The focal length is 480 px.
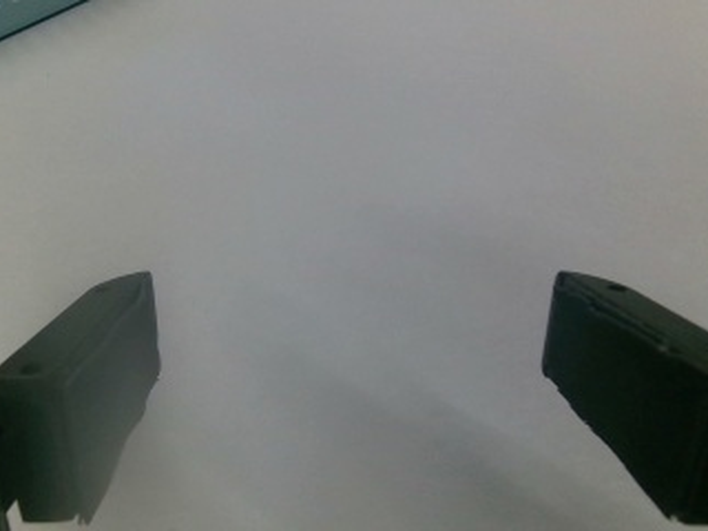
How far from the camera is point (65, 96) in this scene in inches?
10.15

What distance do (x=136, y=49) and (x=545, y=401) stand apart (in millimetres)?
295

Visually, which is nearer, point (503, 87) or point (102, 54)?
point (503, 87)

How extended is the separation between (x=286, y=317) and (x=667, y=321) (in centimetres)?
10.6

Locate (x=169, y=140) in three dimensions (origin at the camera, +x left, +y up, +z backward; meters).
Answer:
(0.090, 0.061, -0.225)

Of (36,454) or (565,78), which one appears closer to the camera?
(36,454)

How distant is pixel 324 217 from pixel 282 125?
67 mm

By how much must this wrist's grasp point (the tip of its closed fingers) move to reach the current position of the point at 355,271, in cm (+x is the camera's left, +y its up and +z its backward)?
(-0.2, 0.4, -5.7)

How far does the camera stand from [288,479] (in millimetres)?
127

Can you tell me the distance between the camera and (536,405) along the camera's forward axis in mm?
137

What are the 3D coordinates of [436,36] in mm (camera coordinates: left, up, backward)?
(-45, 125, -267)

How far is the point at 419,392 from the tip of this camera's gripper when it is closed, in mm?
46

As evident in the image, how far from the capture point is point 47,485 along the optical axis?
0.062m

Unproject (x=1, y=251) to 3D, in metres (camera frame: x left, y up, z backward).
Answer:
(0.146, 0.006, -0.185)

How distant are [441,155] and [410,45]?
9.4 centimetres

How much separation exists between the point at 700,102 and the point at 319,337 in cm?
19.1

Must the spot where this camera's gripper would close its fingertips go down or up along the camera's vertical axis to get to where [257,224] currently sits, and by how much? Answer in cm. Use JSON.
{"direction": "up", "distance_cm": 2.2}

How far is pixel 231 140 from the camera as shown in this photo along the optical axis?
22.1cm

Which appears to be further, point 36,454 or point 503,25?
point 503,25

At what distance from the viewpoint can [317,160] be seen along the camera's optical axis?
0.208 metres

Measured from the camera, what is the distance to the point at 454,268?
16.8 cm

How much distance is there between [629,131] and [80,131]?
255mm

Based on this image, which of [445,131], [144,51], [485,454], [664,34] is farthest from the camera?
[144,51]

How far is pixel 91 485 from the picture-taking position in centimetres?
6.7

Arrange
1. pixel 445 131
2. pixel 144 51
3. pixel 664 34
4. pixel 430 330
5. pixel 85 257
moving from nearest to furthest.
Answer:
1. pixel 430 330
2. pixel 85 257
3. pixel 445 131
4. pixel 664 34
5. pixel 144 51

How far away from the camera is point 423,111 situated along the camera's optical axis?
8.87 inches

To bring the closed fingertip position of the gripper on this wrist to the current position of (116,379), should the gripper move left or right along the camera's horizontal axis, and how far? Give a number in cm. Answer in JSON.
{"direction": "left", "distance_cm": 3.7}
